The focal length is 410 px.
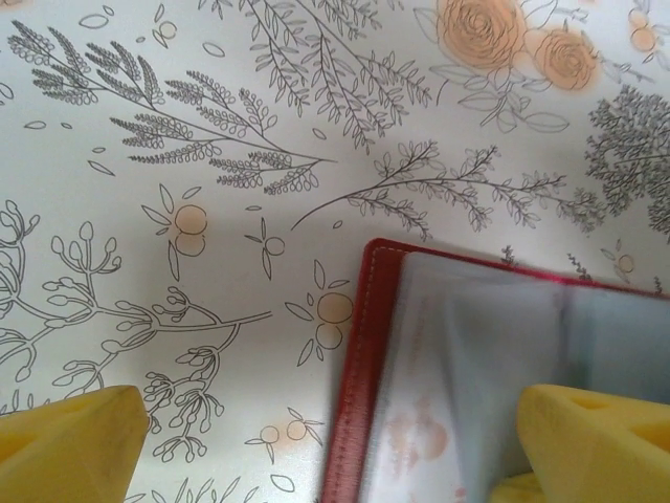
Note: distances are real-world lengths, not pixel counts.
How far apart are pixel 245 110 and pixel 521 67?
0.378ft

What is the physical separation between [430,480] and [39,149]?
174 millimetres

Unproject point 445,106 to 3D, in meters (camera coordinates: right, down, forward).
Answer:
(0.042, -0.057, 0.160)

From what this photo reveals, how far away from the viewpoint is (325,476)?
13.9 cm

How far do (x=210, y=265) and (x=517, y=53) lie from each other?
15.0cm

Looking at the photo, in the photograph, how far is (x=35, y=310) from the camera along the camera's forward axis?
0.127 meters

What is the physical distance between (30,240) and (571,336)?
19.7 centimetres

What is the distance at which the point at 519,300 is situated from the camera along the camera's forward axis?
0.521 ft

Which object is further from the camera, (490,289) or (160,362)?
(490,289)

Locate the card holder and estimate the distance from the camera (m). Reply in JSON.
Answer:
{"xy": [461, 356], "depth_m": 0.151}

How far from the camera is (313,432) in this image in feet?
0.460

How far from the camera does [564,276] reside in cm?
16.4

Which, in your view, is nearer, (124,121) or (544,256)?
(124,121)

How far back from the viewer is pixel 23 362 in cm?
12.5

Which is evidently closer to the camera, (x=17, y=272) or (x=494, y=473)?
(x=17, y=272)

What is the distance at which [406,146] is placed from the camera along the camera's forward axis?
0.155m

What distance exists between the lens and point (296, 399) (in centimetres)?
14.0

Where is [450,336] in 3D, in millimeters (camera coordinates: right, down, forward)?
(42, 31, 151)
